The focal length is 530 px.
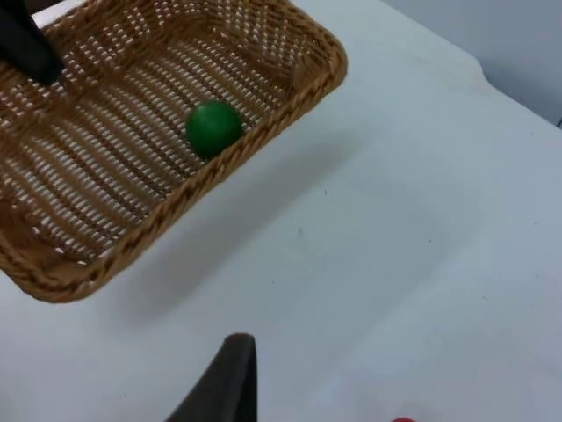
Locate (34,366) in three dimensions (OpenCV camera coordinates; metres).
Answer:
(-0.217, 0.124, 0.479)

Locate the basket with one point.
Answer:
(289, 97)

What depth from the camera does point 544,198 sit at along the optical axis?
58.5cm

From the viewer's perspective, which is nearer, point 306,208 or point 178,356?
point 178,356

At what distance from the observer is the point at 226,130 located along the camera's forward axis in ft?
1.425

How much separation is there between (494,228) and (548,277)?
70 millimetres

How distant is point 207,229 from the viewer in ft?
1.844

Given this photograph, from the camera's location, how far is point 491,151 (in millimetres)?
624

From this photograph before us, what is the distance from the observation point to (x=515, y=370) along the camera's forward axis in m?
0.476

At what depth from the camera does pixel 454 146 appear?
0.628 metres

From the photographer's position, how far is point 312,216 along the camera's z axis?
0.571 meters

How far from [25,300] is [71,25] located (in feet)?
0.842

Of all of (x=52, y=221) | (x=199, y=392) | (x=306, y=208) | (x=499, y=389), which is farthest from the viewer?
(x=306, y=208)

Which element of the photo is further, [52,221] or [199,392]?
[52,221]

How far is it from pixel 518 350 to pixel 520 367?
0.054ft

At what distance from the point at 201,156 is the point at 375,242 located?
0.688ft

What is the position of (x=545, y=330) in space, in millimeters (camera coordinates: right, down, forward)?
(244, 96, 497)

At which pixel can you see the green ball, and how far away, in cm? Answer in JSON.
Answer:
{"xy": [213, 128], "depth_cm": 43.2}

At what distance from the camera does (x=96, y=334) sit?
495mm
